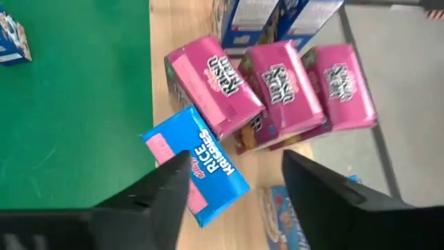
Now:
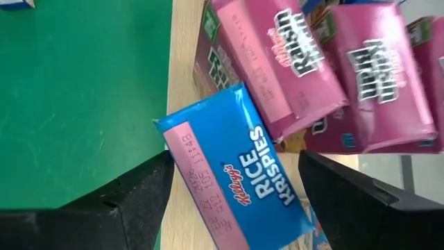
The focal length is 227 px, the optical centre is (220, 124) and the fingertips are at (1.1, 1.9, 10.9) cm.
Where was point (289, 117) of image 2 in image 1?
[224, 121]
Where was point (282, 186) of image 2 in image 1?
[224, 164]
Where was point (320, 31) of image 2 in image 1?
[246, 63]
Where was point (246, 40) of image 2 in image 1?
[191, 79]
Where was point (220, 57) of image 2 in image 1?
[181, 90]
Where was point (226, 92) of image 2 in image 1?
[183, 111]
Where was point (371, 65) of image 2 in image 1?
[276, 81]
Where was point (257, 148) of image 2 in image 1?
[204, 142]
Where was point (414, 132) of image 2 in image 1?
[310, 119]
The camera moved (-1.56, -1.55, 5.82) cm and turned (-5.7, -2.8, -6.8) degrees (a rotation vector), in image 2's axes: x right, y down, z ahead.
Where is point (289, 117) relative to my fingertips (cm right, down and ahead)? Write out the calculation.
Same point in image 1: (224, 121)
Lens distortion: small
Without the rotation = (224, 121) rotated by (5.7, 2.8, 6.8) degrees = (237, 99)
Disparity in x = 237 - 289 = -52 px
Pixels from centre = 237 - 220 = 17 px
Depth = (focal length * move right - pixels from centre * move ahead) / disparity = (227 * (-1.56) - 17 * 5.82) / (-52) = (-354.12 - 98.94) / (-52) = -453.06 / (-52) = 8.7 cm
Right of the camera = (x - centre x) * depth / focal length = (289 - 220) * 8.7 / 227 = 2.6 cm
Down from the camera = (y - centre y) * depth / focal length = (117 - 124) * 8.7 / 227 = -0.3 cm
From the fingertips = (right, down, depth) - fingertips = (2.6, -0.3, 8.7) - (1.1, 1.9, 10.9) = (1.5, -2.2, -2.2) cm
Is that point where the fingertips would close? no
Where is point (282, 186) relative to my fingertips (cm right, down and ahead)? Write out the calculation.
Same point in image 1: (224, 164)
Lens distortion: small
Without the rotation = (224, 164) rotated by (5.7, 2.8, 6.8) degrees = (232, 142)
Disparity in x = 232 - 282 = -50 px
Pixels from centre = 232 - 220 = 12 px
Depth = (focal length * move right - pixels from centre * move ahead) / disparity = (227 * (-1.56) - 12 * 5.82) / (-50) = (-354.12 - 69.84) / (-50) = -423.96 / (-50) = 8.5 cm
Right of the camera = (x - centre x) * depth / focal length = (282 - 220) * 8.5 / 227 = 2.3 cm
Down from the camera = (y - centre y) * depth / focal length = (186 - 124) * 8.5 / 227 = 2.3 cm
From the fingertips = (right, down, depth) - fingertips = (2.3, 2.3, 8.5) - (1.1, 1.9, 10.9) = (1.2, 0.4, -2.4) cm
Is that point where the fingertips would close? yes
